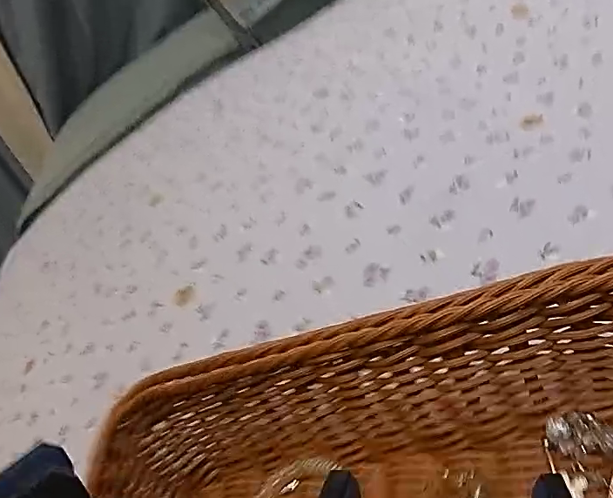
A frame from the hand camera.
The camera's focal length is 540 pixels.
Give me the difference in range between the spot at pixel [594, 225] and the spot at pixel [492, 402], the first being farther. [inches] Just the number.

2.7

Give me the difference in range between the spot at pixel [479, 238] and the spot at pixel [531, 358], the first being farther. [inches] Just the number.

4.5

Give me the difference in range between the spot at pixel [96, 326] and the spot at pixel [405, 240], the first being farther. [inches] Just the number.

6.0

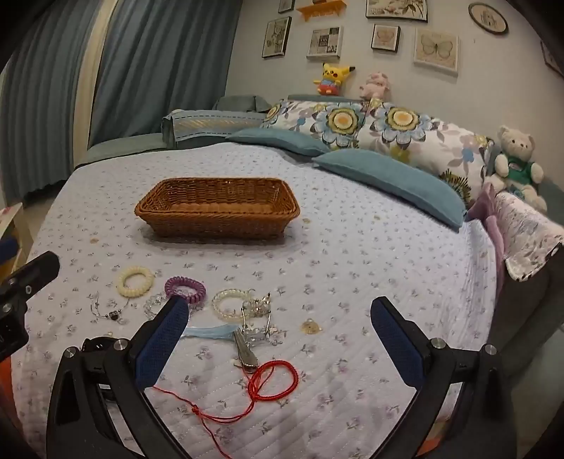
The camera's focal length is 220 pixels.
Give me the difference in range between the spot at pixel [295, 54] and the spot at pixel [353, 194], the first being farther. [inches] Just the number.

27.0

Give me the difference in range between the spot at pixel [142, 98] and the spot at pixel [418, 126], the first being farther. [inches] Just the number.

34.1

Give me the difference in range between the spot at pixel [313, 202] and the spot at pixel [274, 282], the first being farther. [inches] Just the number.

12.5

